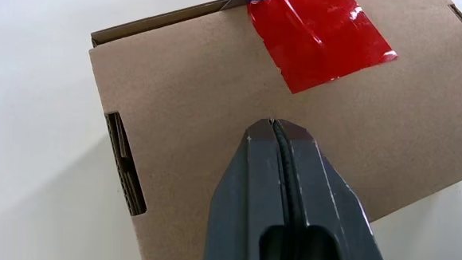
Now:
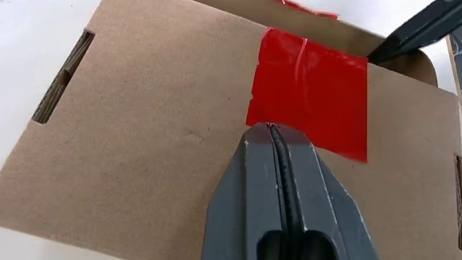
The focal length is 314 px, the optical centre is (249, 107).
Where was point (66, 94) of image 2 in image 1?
moved
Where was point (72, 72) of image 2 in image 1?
moved
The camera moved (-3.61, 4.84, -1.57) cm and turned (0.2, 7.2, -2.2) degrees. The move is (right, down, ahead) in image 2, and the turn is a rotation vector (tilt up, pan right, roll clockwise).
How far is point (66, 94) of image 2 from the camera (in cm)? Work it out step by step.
Match in image 1: it moved, so can't triangulate
Depth ≈ 9.8 cm
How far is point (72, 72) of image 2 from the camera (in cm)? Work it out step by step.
Match in image 1: it moved, so can't triangulate
Depth ≈ 10.1 cm
